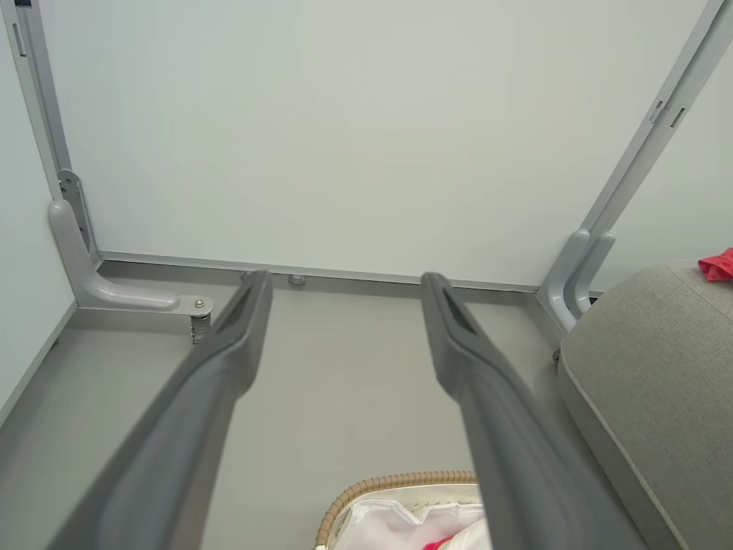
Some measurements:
Operator: farther from camera: the spot at pixel column 9, row 24 than the grey seat located at column 679, row 382? Write 1 for yes and 0 for no.
Robot: 0
Operator: How far away does the spot at pixel column 417, row 158 sit from the point where this was shot? [inches]
Robot: 25.3 inches
Operator: What is the distance between the camera and the spot at pixel column 50, row 282? [inches]
Robot: 18.4 inches
Operator: Could you estimate how far the spot at pixel column 374, row 236 is from the camera? [inches]
Robot: 28.6 inches
Operator: What's the distance to the spot at pixel column 584, row 155 from the camera position? [inches]
Robot: 27.3 inches
